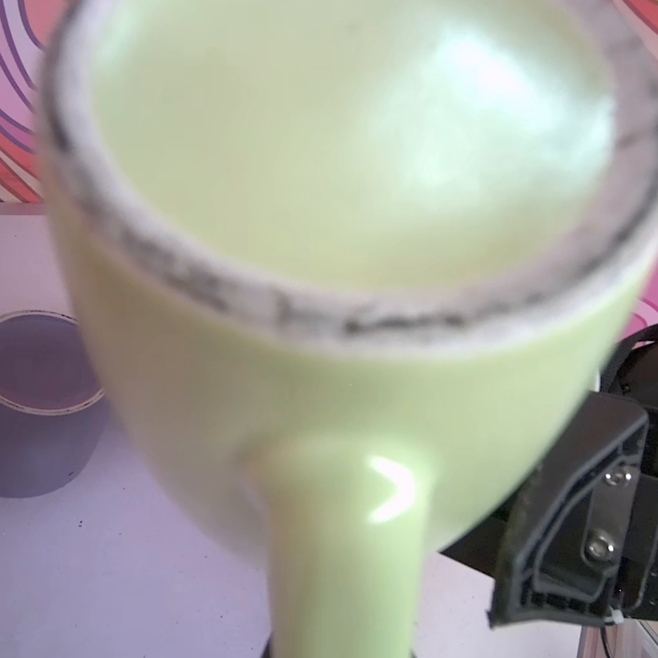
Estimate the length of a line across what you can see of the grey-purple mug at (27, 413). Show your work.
Actual size ≈ 11.3 cm
Edges: (15, 498), (41, 315)
Size in the image = √((41 - 15)² + (498 - 315)²) = 185 px
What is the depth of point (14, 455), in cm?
25.8
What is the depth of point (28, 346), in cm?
26.4
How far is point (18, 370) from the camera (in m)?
0.252
